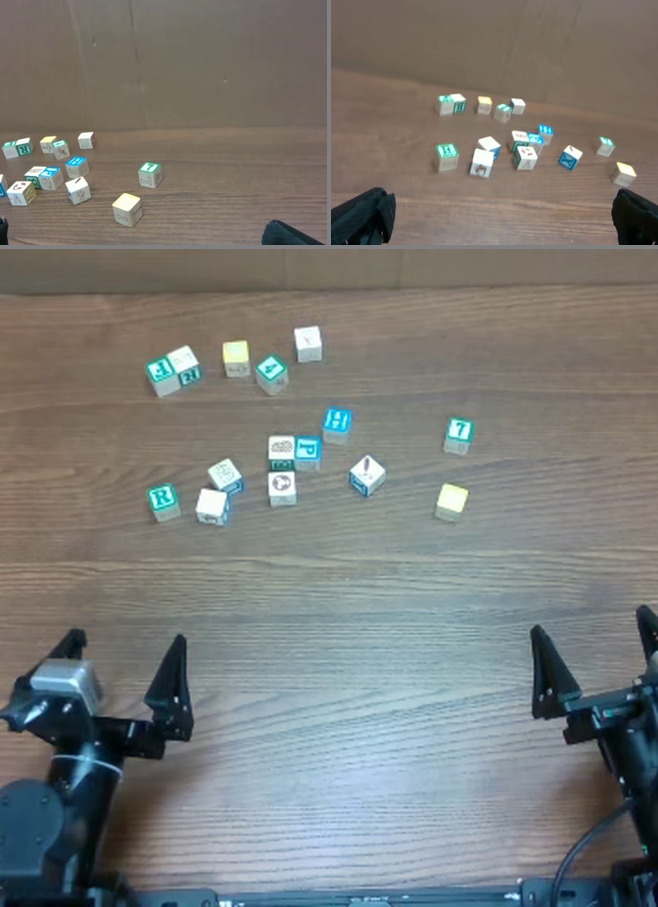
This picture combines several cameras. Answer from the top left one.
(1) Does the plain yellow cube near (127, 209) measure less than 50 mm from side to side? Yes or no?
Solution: Yes.
